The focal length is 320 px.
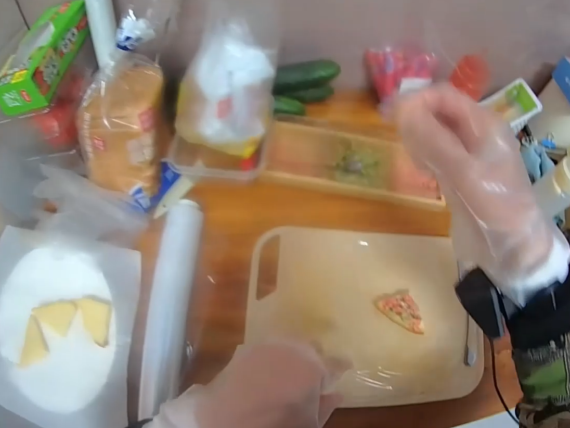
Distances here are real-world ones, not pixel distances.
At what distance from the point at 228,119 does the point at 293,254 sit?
196 millimetres

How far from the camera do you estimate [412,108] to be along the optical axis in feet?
0.616

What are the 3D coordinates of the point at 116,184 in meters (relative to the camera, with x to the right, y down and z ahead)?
(-0.242, -0.042, 0.411)

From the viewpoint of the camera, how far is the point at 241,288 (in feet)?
1.298

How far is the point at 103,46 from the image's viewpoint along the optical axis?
372 mm

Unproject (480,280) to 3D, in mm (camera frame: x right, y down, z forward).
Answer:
(146, 51, 205)

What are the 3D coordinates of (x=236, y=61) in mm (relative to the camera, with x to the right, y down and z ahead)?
(-57, -170, 328)

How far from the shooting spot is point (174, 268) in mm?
378

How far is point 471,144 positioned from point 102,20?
0.488m

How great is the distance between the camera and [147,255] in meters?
0.427

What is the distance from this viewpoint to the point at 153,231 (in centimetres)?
43.9

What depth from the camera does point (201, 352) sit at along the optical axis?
0.357m

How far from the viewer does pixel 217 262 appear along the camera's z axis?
0.409 m

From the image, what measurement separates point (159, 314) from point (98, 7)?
0.439 metres

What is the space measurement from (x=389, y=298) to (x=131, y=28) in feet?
1.554

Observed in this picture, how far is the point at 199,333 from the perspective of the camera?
1.209 feet

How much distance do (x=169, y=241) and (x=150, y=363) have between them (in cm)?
15.7
